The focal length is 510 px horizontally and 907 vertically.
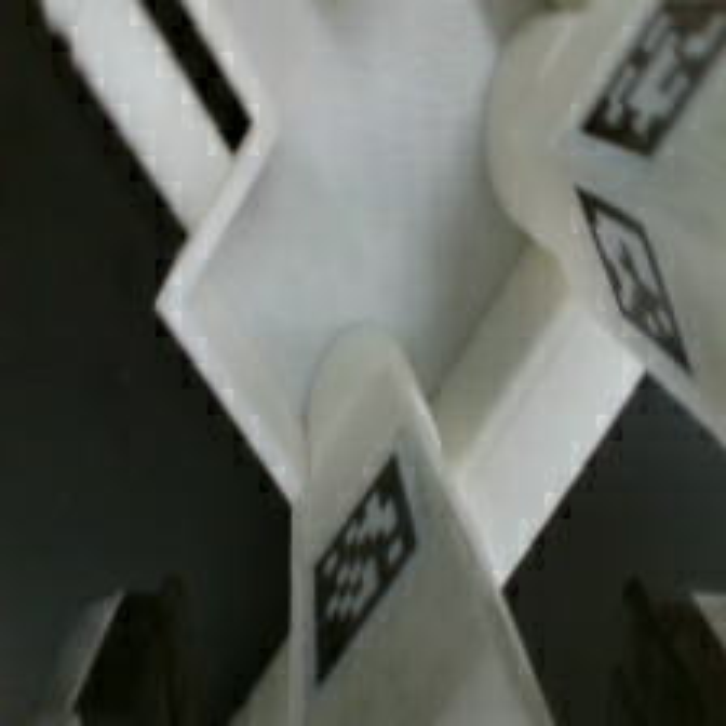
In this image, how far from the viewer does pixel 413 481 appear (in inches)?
3.60

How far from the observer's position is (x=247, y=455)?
149mm

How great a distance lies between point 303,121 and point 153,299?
48 mm

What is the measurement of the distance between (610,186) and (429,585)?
4.8 cm

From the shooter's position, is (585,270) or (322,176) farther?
(322,176)

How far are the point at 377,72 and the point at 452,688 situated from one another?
9.5 centimetres

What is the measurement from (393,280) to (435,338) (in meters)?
0.017

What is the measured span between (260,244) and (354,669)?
0.078 metres

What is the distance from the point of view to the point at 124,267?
134mm

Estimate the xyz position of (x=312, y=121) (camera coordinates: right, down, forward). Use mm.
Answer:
(-14, -35, 134)

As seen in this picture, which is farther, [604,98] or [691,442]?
[691,442]

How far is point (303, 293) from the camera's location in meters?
0.142

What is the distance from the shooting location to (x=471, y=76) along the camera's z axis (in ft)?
0.453

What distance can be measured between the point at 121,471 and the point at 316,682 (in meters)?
0.087

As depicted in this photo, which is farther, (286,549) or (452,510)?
(286,549)

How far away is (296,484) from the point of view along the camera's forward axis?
4.85 inches

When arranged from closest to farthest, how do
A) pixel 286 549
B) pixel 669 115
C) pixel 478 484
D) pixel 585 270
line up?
pixel 669 115, pixel 585 270, pixel 478 484, pixel 286 549

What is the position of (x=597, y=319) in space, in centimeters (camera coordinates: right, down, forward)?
(5.3, -0.5, 11.8)

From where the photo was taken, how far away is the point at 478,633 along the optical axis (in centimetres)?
6.7

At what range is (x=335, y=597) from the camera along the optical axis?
9.1 centimetres

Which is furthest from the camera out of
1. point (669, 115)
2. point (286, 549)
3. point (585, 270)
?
point (286, 549)

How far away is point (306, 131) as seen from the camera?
134mm

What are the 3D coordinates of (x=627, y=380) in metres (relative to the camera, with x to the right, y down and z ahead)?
(0.067, 0.003, 0.132)
